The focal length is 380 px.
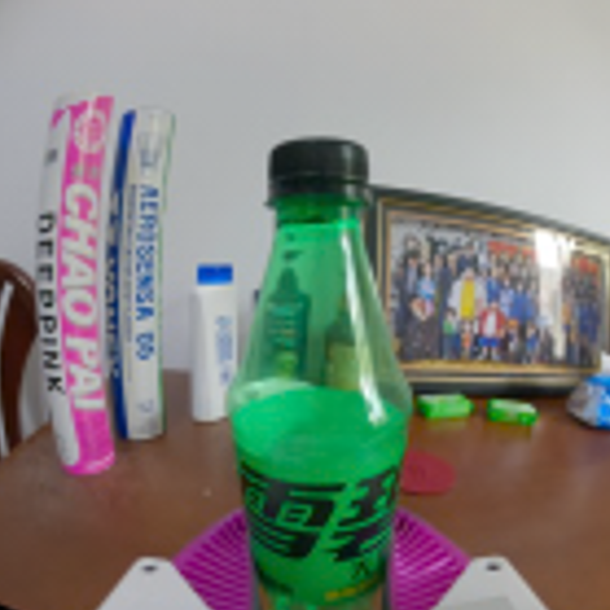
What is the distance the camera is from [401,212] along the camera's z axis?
2.102ft

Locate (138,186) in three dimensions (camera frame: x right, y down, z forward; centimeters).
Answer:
(-18.3, -13.6, 38.2)

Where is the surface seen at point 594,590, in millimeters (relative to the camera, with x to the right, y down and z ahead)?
(232, 216, 166)

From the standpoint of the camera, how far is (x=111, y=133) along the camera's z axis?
2.096 ft

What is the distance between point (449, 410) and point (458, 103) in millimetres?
606

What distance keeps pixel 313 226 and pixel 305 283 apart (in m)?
0.01

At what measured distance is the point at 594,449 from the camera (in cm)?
41.2

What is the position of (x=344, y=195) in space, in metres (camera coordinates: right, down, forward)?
(0.010, -0.028, 0.094)

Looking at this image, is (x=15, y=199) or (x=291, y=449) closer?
(x=291, y=449)

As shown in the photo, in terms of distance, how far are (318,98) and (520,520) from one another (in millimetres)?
735

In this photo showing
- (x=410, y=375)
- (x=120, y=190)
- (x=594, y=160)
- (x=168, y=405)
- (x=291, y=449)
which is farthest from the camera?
(x=594, y=160)

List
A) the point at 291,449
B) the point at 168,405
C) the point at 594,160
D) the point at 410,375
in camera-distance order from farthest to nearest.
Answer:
1. the point at 594,160
2. the point at 410,375
3. the point at 168,405
4. the point at 291,449

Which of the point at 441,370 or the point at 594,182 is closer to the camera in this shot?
the point at 441,370

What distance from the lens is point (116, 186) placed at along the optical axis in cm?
38.2

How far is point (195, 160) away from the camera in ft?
2.19

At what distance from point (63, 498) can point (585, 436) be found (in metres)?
0.70

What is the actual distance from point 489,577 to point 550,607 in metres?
0.21

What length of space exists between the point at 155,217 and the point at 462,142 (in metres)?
0.60

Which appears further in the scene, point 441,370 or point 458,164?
point 458,164

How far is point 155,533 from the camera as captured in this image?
260mm

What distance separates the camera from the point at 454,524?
0.29 m

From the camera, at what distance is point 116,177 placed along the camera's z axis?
0.38 metres

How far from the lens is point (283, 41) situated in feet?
2.12
